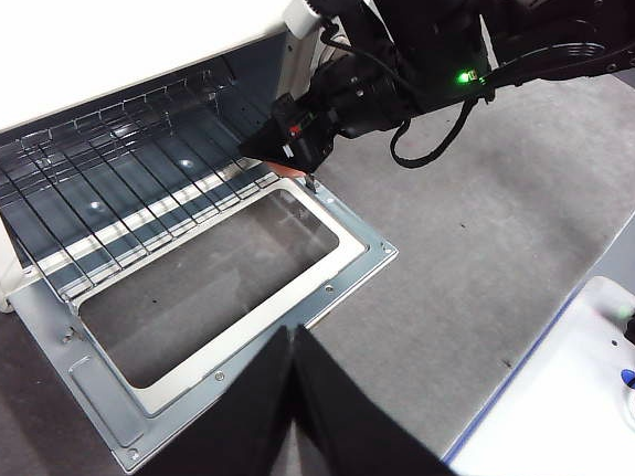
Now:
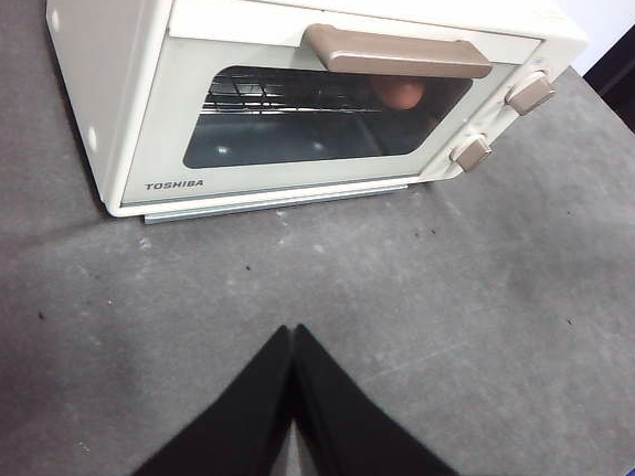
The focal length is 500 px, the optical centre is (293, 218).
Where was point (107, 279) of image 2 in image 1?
[31, 364]
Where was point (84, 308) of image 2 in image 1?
[18, 397]
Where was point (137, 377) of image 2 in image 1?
[81, 434]
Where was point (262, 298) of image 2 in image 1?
[174, 323]
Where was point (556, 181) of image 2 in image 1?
hidden
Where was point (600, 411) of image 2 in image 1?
[503, 294]
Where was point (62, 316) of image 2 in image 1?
[2, 411]
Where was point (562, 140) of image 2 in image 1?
hidden
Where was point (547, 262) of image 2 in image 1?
[433, 177]
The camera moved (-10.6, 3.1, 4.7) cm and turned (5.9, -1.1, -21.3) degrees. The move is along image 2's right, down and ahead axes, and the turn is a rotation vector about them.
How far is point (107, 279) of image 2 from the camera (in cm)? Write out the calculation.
In image 1: (31, 364)
Lens distortion: small
Corrected for the turn = (31, 364) rotated by (-5.9, 1.1, 21.3) degrees = (-8, 312)
Parallax in x = -8 - 107 = -115 px
Pixels from centre = -8 - 293 = -301 px
Depth = (focal length · move right - pixels from centre · move ahead) / parallax = (500 · (-10.6) - (-301) · 4.7) / (-115) = (-5300 - (-1414.7)) / (-115) = -3885.3 / (-115) = 33.8 cm
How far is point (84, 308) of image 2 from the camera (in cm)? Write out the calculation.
In image 1: (18, 397)
Lens distortion: small
Corrected for the turn = (18, 397) rotated by (-5.9, 1.1, 21.3) degrees = (-35, 339)
Parallax in x = -35 - 84 = -119 px
Pixels from centre = -35 - 293 = -328 px
Depth = (focal length · move right - pixels from centre · move ahead) / parallax = (500 · (-10.6) - (-328) · 4.7) / (-119) = (-5300 - (-1541.6)) / (-119) = -3758.4 / (-119) = 31.6 cm
